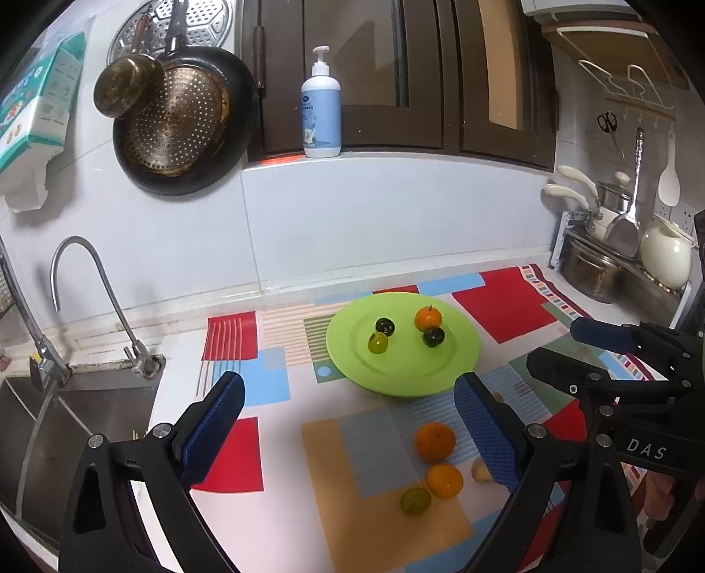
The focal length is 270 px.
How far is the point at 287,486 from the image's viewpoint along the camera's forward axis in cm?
21.5

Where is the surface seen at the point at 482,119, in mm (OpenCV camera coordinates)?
(284, -382, 431)

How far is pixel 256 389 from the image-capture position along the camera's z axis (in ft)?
1.057

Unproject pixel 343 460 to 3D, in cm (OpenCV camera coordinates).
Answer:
(-0.6, 16.5, 24.2)

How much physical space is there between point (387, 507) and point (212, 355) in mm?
312

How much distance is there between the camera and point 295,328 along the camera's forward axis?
1.396 feet

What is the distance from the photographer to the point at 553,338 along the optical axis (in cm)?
37.0

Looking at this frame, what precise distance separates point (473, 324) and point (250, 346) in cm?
36.2

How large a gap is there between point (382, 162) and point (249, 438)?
423mm

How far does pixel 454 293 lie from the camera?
1.618ft

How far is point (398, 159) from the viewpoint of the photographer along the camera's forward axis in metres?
0.386

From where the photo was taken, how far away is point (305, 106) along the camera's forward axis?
1.058 feet

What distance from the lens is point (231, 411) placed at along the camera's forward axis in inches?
3.76

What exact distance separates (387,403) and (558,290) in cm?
50.8

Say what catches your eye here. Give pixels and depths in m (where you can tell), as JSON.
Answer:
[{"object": "curved tap", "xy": [109, 291]}, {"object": "soap bottle", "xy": [321, 110], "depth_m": 0.322}, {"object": "pan", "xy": [176, 123], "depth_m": 0.236}, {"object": "rack", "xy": [565, 226], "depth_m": 0.508}, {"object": "sink", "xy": [66, 410]}]

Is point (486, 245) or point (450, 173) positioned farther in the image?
point (486, 245)

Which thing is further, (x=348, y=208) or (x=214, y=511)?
(x=348, y=208)

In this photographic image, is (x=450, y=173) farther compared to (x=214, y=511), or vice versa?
(x=450, y=173)
